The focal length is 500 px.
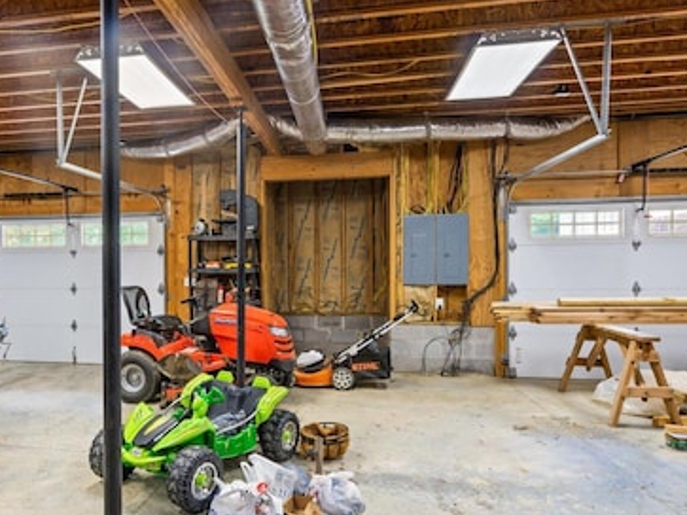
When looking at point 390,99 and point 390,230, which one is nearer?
point 390,99

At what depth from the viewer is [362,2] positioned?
122 inches

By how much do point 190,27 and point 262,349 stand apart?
2.71m

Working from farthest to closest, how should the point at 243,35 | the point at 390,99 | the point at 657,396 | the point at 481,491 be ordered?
1. the point at 390,99
2. the point at 657,396
3. the point at 243,35
4. the point at 481,491

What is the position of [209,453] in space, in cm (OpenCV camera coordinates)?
(-67, 96, 237)

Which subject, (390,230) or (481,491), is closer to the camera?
(481,491)

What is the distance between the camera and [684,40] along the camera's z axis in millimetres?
4159

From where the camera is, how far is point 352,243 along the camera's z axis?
251 inches

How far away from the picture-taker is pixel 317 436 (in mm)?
2924

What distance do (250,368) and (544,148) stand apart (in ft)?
12.9

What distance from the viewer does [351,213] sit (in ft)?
21.0

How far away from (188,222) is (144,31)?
2.96m

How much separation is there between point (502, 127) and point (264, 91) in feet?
7.98

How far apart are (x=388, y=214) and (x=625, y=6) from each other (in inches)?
119

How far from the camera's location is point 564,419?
4.23m

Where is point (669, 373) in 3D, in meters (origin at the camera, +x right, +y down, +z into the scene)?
(2.79, 1.04, 4.99)

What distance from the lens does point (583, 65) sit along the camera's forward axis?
14.4ft

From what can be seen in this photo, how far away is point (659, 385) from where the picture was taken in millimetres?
4246

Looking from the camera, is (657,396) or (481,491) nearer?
(481,491)

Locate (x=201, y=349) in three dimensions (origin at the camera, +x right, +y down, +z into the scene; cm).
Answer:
(-135, 86, 450)

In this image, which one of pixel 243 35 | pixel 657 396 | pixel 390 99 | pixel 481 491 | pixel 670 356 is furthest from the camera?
pixel 670 356

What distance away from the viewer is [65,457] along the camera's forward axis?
2883mm

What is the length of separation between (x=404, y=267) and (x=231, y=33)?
3.24 metres
